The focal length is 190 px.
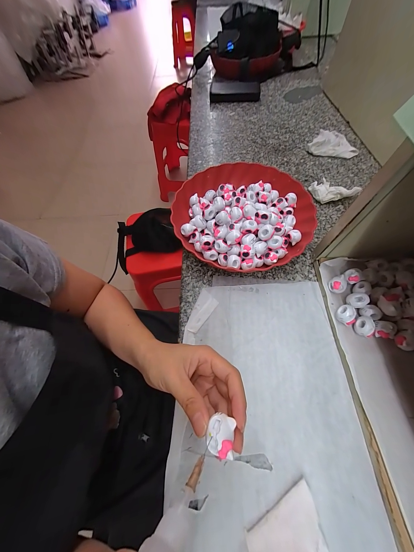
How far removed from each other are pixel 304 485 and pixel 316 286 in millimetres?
244

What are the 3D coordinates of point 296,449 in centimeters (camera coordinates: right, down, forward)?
(10.3, 20.0, 21.7)

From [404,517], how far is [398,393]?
0.110 meters

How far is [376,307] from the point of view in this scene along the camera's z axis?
0.255 m

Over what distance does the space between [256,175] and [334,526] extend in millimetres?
506

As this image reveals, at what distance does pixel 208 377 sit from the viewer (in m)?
0.188

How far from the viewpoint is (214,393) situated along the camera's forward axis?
191 millimetres

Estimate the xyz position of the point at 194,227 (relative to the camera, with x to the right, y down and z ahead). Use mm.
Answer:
(-22, -87, 335)

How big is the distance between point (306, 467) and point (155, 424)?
8.40 inches

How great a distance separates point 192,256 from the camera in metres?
0.347

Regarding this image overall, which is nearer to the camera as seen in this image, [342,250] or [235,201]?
[342,250]

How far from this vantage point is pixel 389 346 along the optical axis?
0.249 m

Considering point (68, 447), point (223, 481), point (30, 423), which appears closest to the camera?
point (30, 423)

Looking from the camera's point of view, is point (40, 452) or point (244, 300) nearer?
point (40, 452)

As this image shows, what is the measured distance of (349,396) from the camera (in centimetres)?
23.6

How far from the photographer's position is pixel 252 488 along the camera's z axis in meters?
0.204

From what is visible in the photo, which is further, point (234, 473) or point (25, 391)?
point (234, 473)

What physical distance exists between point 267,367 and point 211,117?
71.1 cm

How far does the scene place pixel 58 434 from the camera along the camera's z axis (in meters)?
0.180

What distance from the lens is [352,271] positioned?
11.03 inches

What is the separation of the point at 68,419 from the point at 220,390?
159 millimetres

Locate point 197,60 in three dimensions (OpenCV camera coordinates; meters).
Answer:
(-0.041, -0.897, 0.783)

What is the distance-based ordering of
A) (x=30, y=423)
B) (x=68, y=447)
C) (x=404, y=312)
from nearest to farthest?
(x=30, y=423) < (x=68, y=447) < (x=404, y=312)
